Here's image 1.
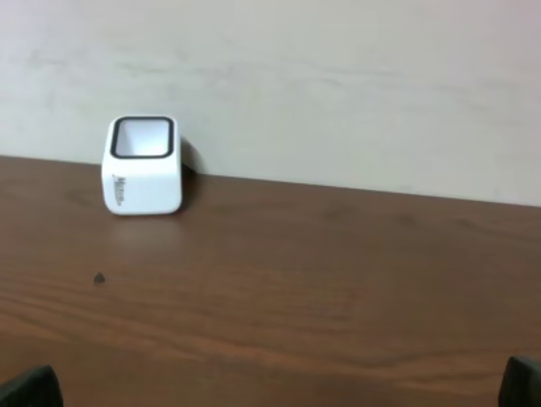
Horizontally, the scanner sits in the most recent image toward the left.
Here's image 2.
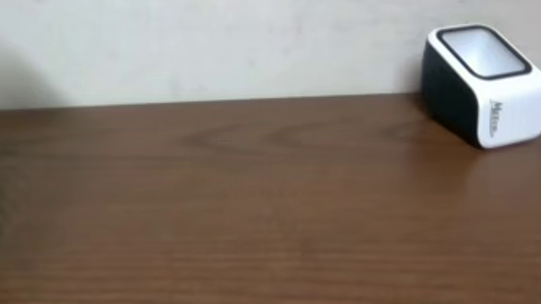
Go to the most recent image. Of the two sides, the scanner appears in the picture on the right.
